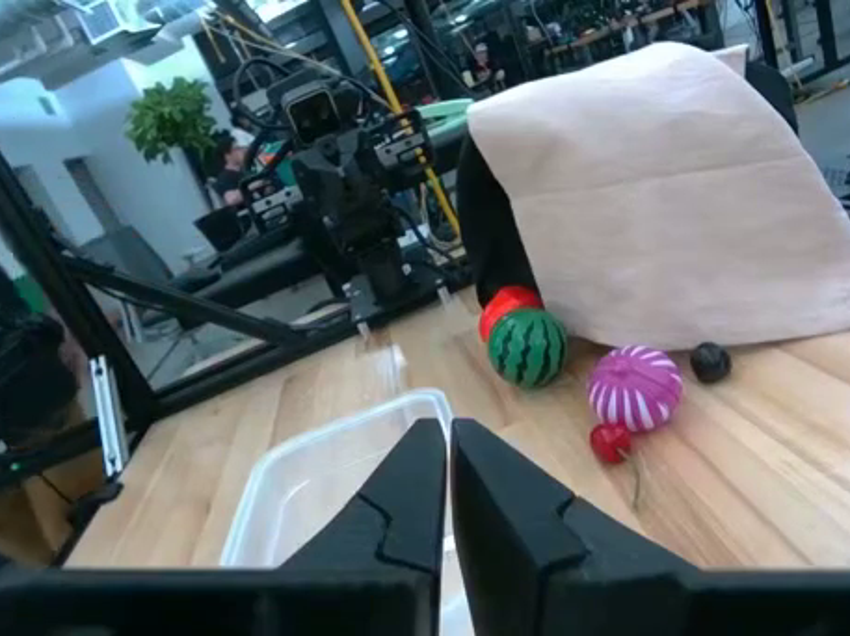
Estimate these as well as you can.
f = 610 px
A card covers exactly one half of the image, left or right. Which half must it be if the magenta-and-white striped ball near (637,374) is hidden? right
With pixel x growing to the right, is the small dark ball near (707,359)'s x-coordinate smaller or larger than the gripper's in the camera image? larger
